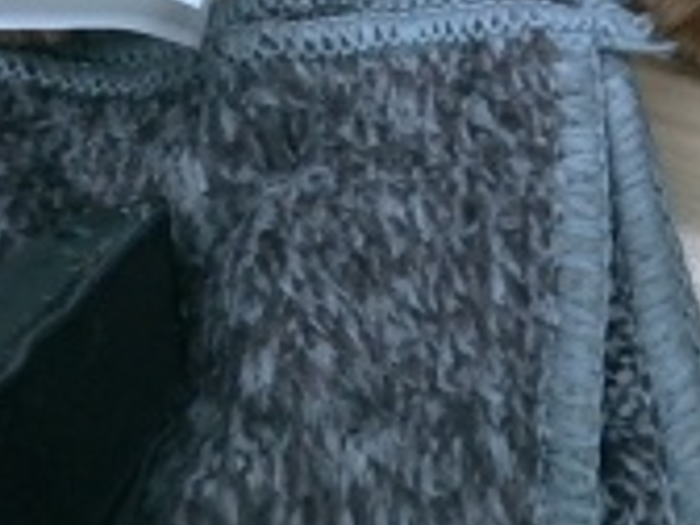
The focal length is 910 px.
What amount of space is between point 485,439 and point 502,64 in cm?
3.9

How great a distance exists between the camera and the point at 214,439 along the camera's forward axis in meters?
0.08

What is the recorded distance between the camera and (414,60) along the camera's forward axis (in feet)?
0.32

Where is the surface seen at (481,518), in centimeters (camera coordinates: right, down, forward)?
(1.2, 2.2, 8.1)

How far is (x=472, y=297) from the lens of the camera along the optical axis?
0.09m

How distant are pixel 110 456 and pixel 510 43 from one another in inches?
2.21

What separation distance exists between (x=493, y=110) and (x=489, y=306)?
21 mm

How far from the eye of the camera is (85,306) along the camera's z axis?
71 millimetres

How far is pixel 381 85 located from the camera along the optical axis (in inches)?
3.90

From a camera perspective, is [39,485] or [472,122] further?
[472,122]

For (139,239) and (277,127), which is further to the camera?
(277,127)

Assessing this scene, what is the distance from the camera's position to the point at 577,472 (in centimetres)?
8.0

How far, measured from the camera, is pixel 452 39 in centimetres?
9.8

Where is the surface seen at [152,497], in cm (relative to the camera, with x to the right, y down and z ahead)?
(-1.5, 1.9, 7.8)

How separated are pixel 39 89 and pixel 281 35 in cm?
2.9

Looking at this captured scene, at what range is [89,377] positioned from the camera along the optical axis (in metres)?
0.07

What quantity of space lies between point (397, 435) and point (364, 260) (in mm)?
18

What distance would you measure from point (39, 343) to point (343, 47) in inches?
1.98

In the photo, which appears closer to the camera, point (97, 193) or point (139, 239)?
point (139, 239)

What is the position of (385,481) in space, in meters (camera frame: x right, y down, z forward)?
(0.004, 0.020, 0.084)

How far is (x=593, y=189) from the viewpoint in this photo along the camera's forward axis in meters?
0.09
